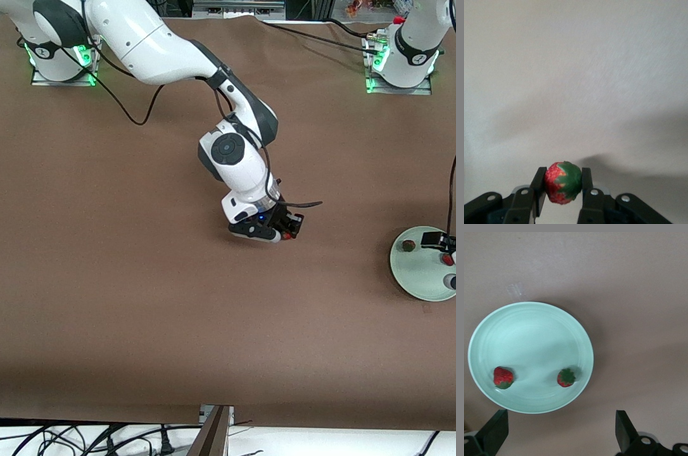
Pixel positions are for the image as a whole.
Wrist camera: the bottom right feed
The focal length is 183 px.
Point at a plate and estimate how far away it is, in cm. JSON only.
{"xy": [531, 315], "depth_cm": 28.6}
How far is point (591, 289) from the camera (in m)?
0.29
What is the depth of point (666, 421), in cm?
40.2
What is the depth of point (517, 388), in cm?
32.4
